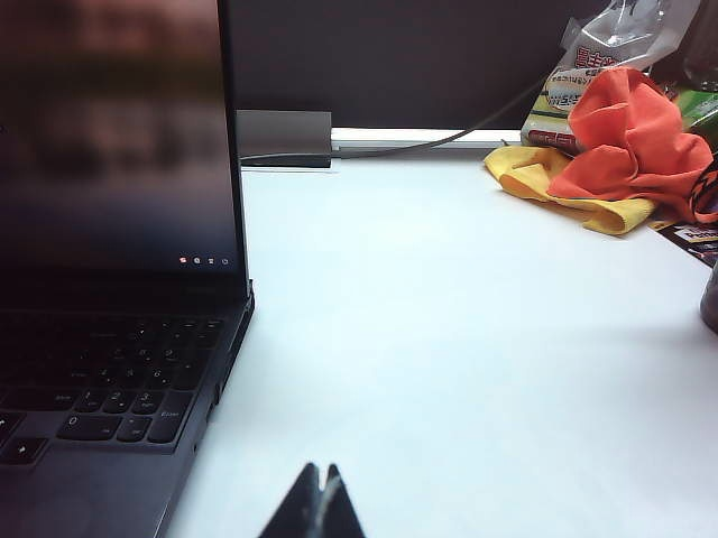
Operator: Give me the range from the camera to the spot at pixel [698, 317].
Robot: 397 millimeters
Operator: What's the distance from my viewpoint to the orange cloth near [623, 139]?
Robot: 579 millimeters
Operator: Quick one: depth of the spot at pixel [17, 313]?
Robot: 351 millimeters
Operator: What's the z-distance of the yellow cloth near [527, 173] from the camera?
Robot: 639 millimeters
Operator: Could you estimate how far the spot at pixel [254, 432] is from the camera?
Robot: 288 millimeters
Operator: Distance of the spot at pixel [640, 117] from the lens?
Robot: 585 millimeters
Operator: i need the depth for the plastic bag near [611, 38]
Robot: 666 millimeters
